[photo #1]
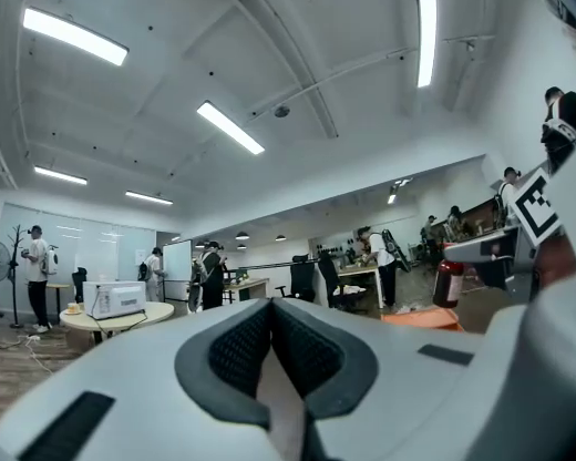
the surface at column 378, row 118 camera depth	9 ft
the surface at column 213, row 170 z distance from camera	13 ft
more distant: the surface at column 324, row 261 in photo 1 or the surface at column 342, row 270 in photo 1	the surface at column 342, row 270 in photo 1
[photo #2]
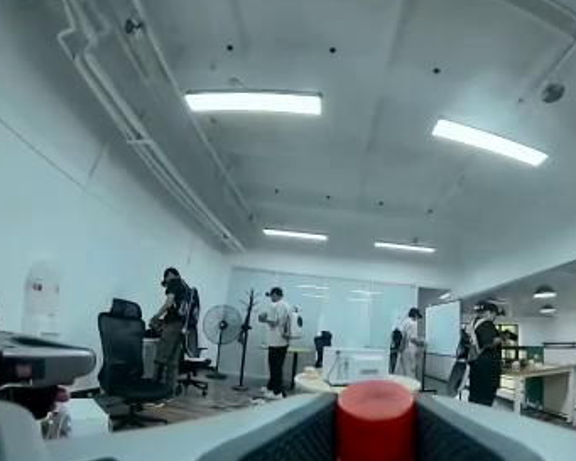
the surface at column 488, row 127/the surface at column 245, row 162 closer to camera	the surface at column 488, row 127
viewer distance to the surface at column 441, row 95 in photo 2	8 ft
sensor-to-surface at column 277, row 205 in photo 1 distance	12 ft
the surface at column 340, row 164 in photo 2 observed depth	13 ft
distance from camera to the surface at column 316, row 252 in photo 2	19 ft
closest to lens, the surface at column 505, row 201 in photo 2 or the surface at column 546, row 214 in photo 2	the surface at column 546, row 214 in photo 2
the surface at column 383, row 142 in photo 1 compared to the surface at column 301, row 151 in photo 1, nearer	the surface at column 383, row 142 in photo 1
